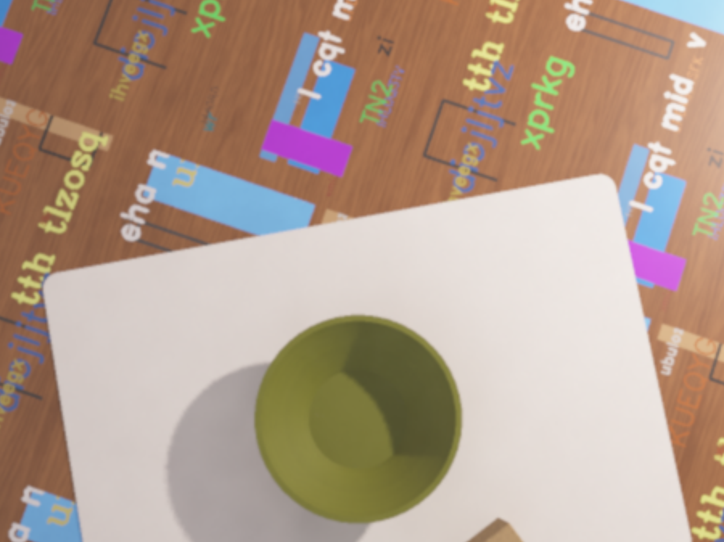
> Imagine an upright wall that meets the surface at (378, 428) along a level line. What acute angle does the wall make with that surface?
90°.
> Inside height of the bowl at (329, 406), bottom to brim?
0.035 m.
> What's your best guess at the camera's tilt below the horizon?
82°.
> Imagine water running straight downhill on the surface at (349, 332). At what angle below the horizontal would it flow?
50°.
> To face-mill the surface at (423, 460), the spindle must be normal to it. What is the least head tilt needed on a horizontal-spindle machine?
42°.
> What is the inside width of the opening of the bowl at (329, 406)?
0.131 m.
